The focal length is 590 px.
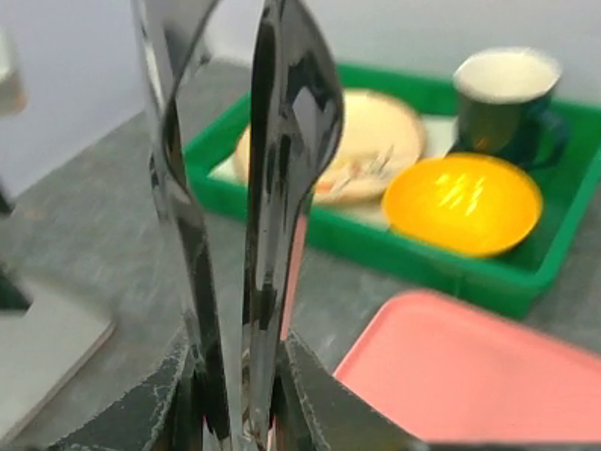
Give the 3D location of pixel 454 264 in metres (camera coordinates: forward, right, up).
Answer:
(0.456, 0.115, -0.029)

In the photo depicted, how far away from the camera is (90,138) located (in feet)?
2.532

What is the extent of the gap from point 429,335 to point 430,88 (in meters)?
0.297

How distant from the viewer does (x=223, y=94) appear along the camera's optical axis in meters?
0.814

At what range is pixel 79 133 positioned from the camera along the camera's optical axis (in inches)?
30.89

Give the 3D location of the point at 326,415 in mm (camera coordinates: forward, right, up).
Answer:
(88, 4, -29)

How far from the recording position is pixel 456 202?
0.541m

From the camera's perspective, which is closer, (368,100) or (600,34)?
(600,34)

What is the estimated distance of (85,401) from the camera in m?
0.467

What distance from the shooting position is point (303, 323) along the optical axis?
0.505 m

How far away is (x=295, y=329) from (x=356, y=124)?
268mm

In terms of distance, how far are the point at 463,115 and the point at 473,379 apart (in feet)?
0.785

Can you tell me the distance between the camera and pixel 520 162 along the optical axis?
22.03 inches

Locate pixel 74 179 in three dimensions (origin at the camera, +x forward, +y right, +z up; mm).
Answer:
(706, -276, 57)

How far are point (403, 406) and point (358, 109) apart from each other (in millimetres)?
359

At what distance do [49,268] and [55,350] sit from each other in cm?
11.5

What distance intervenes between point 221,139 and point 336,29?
23.0 centimetres

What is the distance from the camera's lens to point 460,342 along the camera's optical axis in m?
0.470

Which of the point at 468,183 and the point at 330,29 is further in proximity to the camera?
the point at 330,29

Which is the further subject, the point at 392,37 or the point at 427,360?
the point at 392,37

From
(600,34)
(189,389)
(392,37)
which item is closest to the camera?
(189,389)

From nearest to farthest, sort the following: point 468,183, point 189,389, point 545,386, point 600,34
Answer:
point 189,389 → point 545,386 → point 468,183 → point 600,34

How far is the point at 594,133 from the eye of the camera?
0.582 metres
